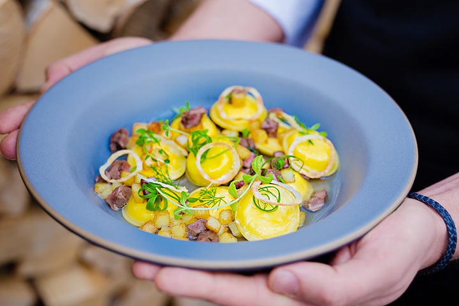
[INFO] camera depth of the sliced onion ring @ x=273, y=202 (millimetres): 463
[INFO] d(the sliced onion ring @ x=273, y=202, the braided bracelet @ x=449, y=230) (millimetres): 119
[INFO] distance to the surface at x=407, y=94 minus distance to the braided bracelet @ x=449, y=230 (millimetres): 164
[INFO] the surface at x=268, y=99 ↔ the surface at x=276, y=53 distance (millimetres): 44
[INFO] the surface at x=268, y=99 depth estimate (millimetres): 590
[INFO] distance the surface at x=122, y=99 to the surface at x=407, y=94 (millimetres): 255
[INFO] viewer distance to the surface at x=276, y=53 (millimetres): 605
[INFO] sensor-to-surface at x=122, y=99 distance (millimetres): 562
